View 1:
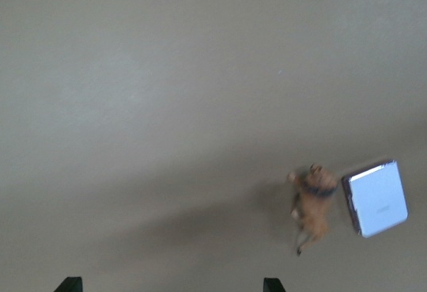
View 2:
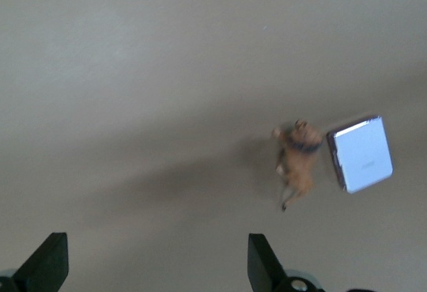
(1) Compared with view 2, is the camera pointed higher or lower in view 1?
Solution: higher
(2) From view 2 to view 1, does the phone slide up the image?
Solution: no
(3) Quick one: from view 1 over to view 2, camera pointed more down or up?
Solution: down
